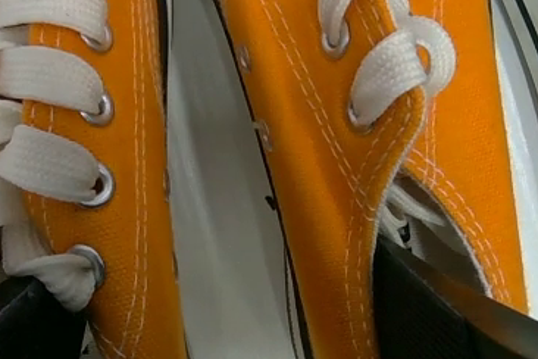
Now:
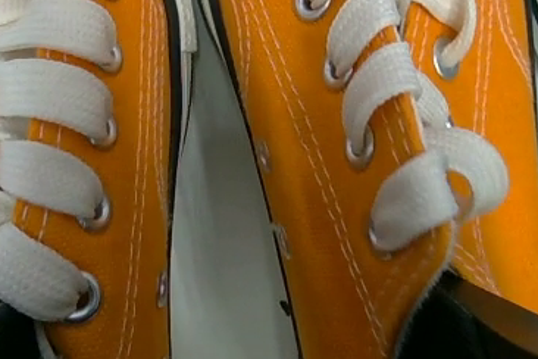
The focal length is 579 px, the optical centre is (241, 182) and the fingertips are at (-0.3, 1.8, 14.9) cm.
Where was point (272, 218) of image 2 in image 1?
[254, 117]
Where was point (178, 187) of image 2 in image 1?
[168, 95]
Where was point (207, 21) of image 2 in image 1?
out of view
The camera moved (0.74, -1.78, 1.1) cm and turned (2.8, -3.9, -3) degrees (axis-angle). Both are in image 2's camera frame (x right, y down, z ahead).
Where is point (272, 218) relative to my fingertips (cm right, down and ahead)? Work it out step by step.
In image 1: (254, 117)
Lens distortion: small
With the camera's turn undone = (254, 117) rotated by (-2.8, 3.9, 3) degrees = (296, 147)
Parallax in y = 147 - 218 = -71 px
Pixels from centre = 147 - 182 = -35 px
Depth = (focal length · move down - pixels from centre · move ahead) / parallax = (579 · (-1.78) - (-35) · 1.1) / (-71) = (-1030.62 - (-38.5)) / (-71) = -992.12 / (-71) = 14.0 cm
Right of the camera = (x - centre x) · depth / focal length = (272 - 241) · 14.0 / 579 = 0.7 cm
Down from the camera = (y - centre y) · depth / focal length = (218 - 182) · 14.0 / 579 = 0.9 cm
Offset = (right, down, depth) - fingertips = (0.7, 0.9, 14.0) - (-0.3, 1.8, 14.9) = (1.0, -0.9, -0.9) cm
Between the fingers? maybe
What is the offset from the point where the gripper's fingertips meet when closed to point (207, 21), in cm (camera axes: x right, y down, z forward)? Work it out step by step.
In image 1: out of view, so can't triangulate
Depth ≈ 15.5 cm
Right of the camera = (x - centre x) · depth / focal length = (207 - 241) · 15.5 / 579 = -0.9 cm
Down from the camera = (y - centre y) · depth / focal length = (21 - 182) · 15.5 / 579 = -4.3 cm
Offset = (right, down, depth) - fingertips = (-0.9, -4.3, 15.5) - (-0.3, 1.8, 14.9) = (-0.6, -6.1, 0.6) cm
Between the fingers? no
